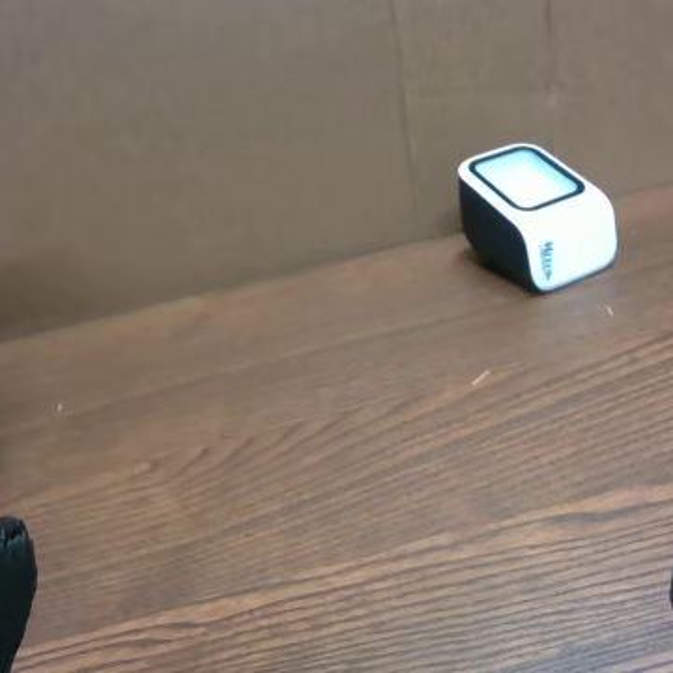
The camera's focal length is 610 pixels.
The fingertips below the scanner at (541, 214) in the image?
yes
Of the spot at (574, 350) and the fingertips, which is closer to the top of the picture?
the spot at (574, 350)
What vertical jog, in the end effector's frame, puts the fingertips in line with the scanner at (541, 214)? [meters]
down 0.050 meters
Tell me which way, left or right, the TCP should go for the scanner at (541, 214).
right
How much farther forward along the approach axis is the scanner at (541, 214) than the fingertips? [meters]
0.401 meters
